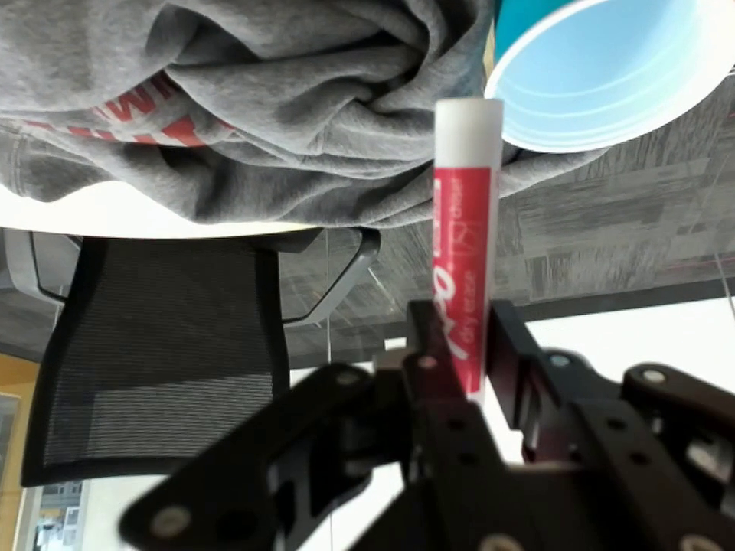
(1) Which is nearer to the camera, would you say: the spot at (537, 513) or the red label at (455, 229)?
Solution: the spot at (537, 513)
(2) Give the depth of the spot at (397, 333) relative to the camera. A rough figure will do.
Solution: around 318 cm
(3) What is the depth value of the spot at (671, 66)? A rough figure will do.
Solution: around 25 cm
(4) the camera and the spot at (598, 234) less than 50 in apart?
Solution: no
